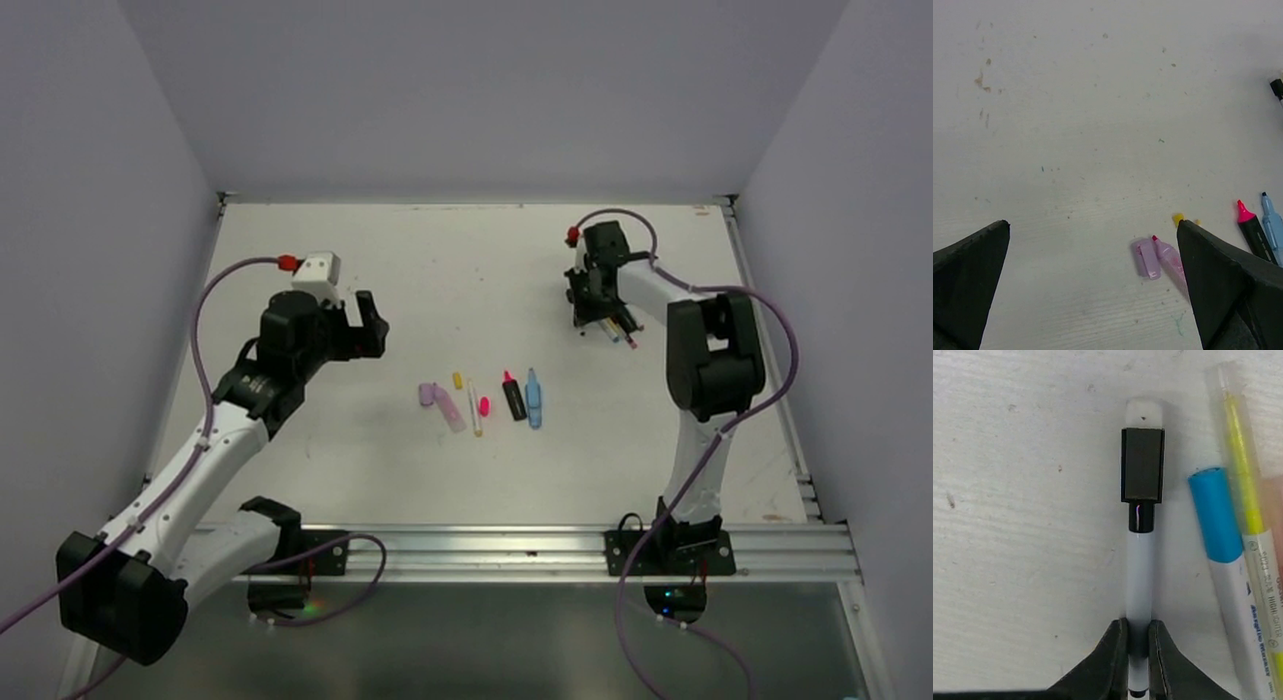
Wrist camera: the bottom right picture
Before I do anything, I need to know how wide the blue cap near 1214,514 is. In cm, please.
Approximately 1.2 cm.
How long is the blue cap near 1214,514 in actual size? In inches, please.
Approximately 1.2 in.
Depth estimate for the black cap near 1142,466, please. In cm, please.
Approximately 11.6 cm.
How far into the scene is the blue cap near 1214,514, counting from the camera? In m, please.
Approximately 0.123 m.
